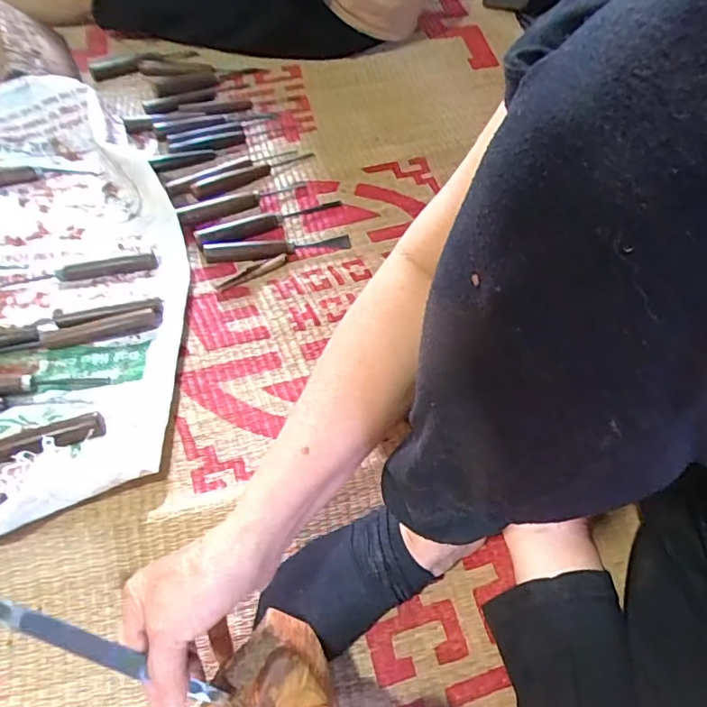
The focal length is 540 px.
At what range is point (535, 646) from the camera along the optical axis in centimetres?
37.5

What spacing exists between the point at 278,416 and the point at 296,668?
234 mm

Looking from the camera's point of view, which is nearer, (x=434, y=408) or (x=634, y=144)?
(x=634, y=144)

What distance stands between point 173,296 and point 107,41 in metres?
0.517

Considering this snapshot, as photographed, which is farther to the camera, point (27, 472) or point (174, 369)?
point (174, 369)

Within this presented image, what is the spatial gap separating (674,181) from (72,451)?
50.8 cm

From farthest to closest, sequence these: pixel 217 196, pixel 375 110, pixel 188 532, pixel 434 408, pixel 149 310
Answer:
pixel 375 110 > pixel 217 196 > pixel 149 310 > pixel 188 532 > pixel 434 408

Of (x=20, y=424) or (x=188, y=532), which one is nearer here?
(x=188, y=532)

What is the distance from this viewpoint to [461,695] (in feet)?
1.348

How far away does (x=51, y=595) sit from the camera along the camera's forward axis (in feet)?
1.422

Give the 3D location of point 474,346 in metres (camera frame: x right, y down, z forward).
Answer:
(0.040, -0.002, 0.180)

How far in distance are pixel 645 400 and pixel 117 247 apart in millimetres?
616

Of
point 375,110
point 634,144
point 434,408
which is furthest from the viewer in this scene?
point 375,110

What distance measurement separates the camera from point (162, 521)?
0.453 m

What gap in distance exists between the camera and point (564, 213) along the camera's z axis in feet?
0.428

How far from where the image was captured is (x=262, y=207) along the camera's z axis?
67.6 centimetres

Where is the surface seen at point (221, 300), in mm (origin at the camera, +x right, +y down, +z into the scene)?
(-146, -58, 600)

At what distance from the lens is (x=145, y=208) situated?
650 millimetres

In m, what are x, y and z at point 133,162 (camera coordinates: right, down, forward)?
(-0.258, -0.223, 0.634)

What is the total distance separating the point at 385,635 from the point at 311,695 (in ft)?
0.329

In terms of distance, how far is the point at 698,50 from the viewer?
0.110 metres

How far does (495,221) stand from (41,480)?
1.359 feet

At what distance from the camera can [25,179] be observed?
0.668 metres
